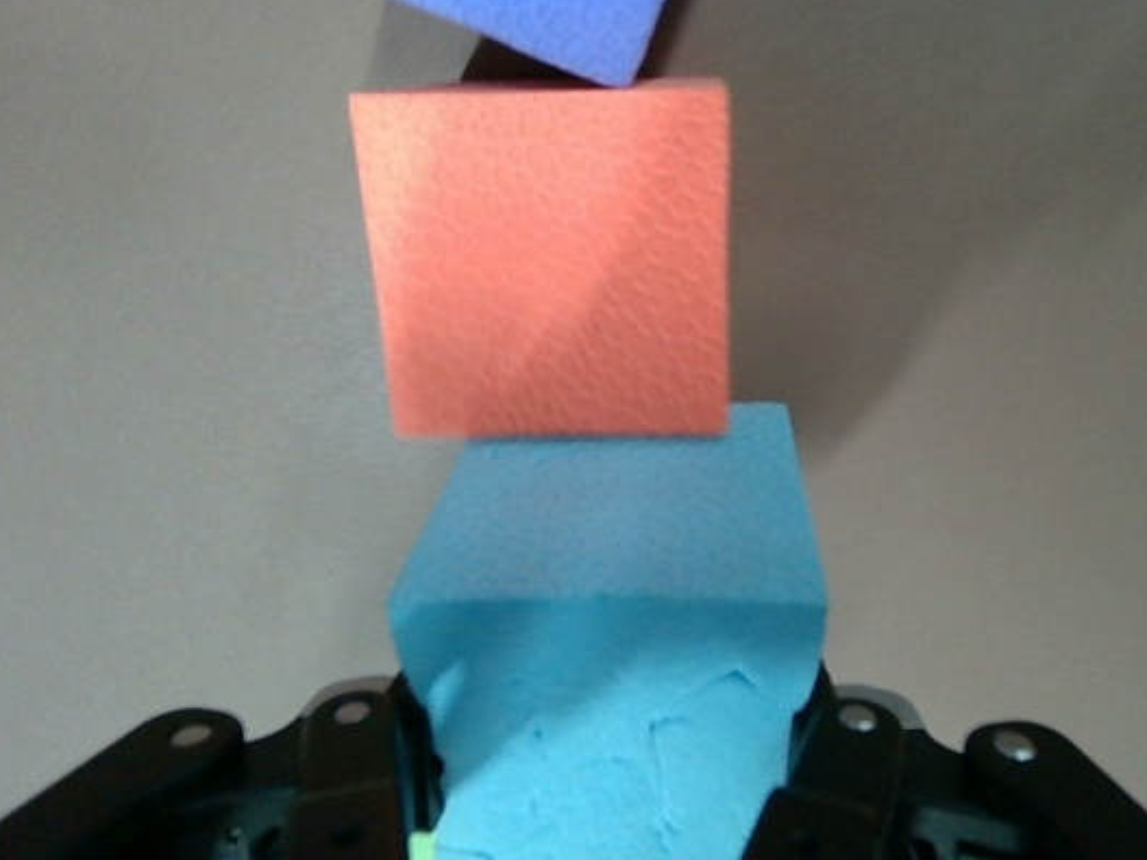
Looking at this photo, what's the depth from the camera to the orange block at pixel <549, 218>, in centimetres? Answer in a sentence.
The range from the camera to the orange block at pixel <549, 218> is 13.8 cm.
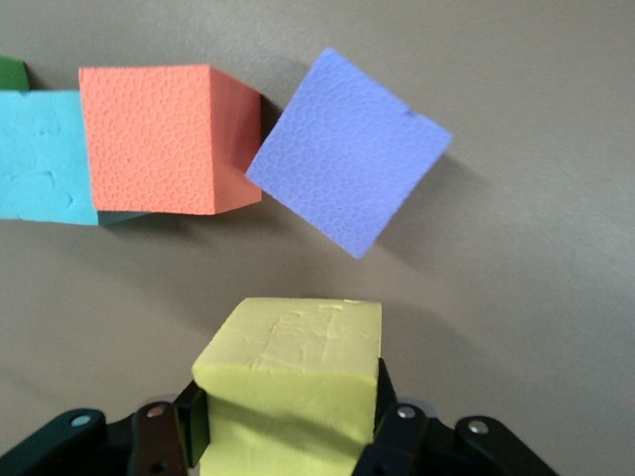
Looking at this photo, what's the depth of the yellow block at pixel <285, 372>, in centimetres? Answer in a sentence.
The range from the camera to the yellow block at pixel <285, 372> is 11.9 cm.
